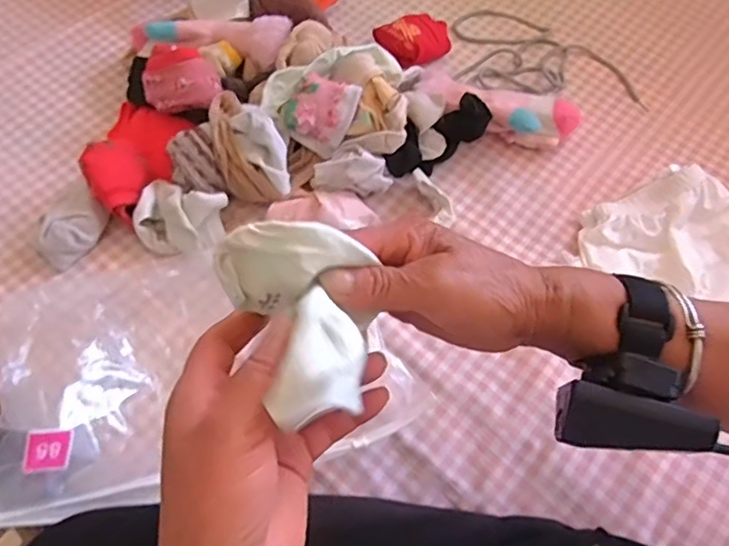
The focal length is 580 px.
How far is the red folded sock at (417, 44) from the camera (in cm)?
77.3
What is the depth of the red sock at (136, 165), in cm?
63.3
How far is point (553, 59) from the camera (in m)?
0.79
